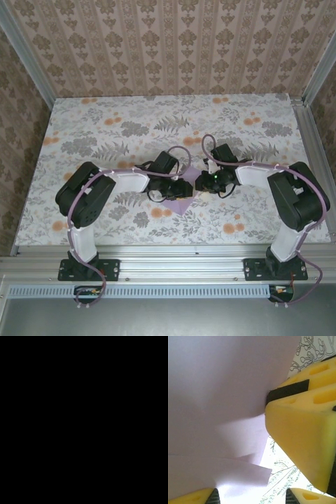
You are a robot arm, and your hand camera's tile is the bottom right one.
The sideways and vertical offset from the gripper's axis to the sheet at 179,381 is 2.7 centimetres to the left and 5.6 centimetres up.
